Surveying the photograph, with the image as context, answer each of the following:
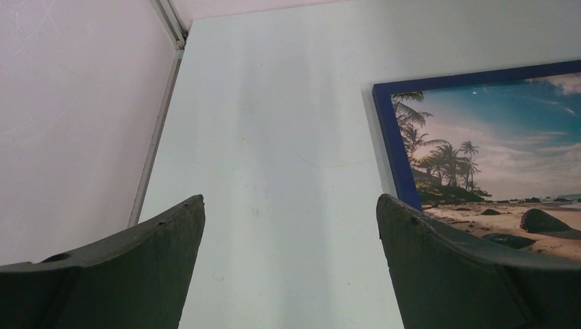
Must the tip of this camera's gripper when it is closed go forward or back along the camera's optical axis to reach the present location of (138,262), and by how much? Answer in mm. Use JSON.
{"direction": "back", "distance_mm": 63}

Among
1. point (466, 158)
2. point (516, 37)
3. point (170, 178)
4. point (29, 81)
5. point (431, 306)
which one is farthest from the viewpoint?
point (516, 37)

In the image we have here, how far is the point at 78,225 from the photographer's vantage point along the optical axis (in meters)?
0.375

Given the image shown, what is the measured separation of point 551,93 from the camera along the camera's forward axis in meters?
0.428

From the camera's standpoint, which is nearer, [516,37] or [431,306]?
[431,306]

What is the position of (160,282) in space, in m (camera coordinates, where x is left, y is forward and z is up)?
(0.045, 0.100, -0.040)

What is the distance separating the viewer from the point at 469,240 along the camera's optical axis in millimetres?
88

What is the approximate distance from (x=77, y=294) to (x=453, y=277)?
91mm

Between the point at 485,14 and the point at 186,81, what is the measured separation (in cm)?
57.0

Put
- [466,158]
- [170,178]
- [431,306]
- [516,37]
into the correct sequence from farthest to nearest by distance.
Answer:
[516,37], [170,178], [466,158], [431,306]

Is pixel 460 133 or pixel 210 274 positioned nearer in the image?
pixel 210 274

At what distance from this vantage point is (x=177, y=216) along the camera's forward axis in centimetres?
11.5

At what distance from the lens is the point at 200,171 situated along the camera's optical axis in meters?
0.446

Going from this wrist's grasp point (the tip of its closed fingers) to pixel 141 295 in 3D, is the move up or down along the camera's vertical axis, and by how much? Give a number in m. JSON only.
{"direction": "down", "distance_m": 0.020}

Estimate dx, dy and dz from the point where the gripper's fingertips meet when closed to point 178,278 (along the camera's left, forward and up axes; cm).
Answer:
(4.3, -3.4, -2.6)

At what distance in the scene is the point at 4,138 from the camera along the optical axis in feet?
0.965

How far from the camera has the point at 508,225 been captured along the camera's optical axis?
13.46 inches

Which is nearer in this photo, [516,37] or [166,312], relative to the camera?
[166,312]

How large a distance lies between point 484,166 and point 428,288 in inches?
14.12

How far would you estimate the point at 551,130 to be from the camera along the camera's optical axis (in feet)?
1.303

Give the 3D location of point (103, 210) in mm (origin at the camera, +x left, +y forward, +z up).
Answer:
(271, 417, -65)

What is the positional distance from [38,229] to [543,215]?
0.577 metres

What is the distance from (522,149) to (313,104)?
0.298 meters

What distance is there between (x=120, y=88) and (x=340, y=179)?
0.379 m

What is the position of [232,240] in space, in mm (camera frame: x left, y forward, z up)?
(78, 384, -99)

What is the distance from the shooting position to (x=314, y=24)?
58.7 cm

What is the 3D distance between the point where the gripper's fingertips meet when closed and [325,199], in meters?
0.253
